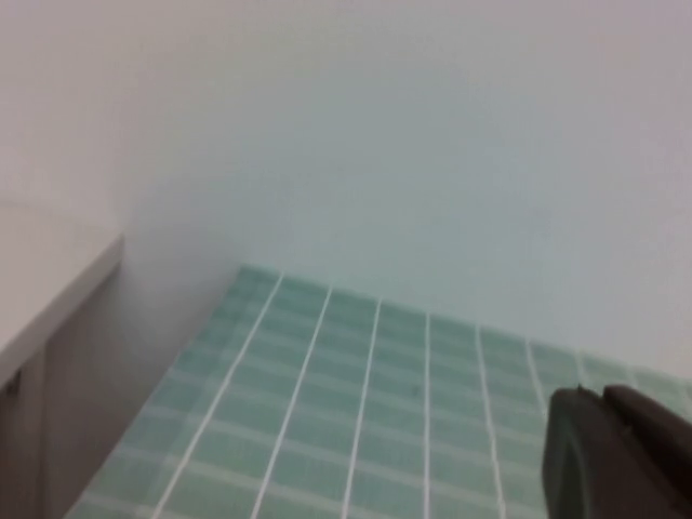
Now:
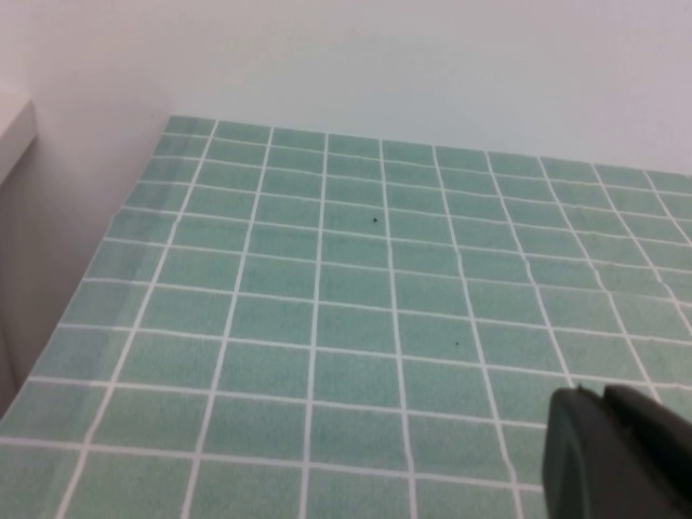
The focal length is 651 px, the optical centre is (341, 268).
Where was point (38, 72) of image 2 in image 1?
[135, 213]
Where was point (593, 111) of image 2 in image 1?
[631, 318]
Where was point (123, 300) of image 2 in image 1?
[177, 436]
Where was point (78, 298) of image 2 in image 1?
[137, 429]
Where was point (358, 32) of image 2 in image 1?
[421, 219]
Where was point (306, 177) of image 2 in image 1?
[356, 339]
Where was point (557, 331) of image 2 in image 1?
out of view
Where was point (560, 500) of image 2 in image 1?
on the gripper
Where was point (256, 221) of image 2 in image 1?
[305, 377]
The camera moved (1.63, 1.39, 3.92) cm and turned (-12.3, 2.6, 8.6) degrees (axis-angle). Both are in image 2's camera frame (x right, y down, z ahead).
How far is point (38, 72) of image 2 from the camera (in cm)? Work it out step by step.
In image 1: (135, 213)
Lens distortion: small
With the camera's turn undone = (135, 213) rotated by (12.3, -2.6, -8.6) degrees = (76, 102)
Shift in x = 76 − 38 = 38 px
Pixels from centre = 76 − 341 = -265 px
Depth = (focal length × move right − pixels from centre × move ahead) ÷ shift = (651 × 1.63 − (-265) × 3.92) ÷ 38 = (1061.13 − (-1038.8)) ÷ 38 = 2099.93 ÷ 38 = 55.3 cm
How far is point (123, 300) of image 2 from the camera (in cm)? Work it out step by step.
In image 1: (177, 436)
Lens distortion: small
With the camera's turn undone = (177, 436) rotated by (12.3, -2.6, -8.6) degrees = (168, 318)
Shift in x = 168 − 123 = 45 px
Pixels from centre = 168 − 341 = -173 px
Depth = (focal length × move right − pixels from centre × move ahead) ÷ shift = (651 × 1.63 − (-173) × 3.92) ÷ 45 = (1061.13 − (-678.16)) ÷ 45 = 1739.29 ÷ 45 = 38.7 cm
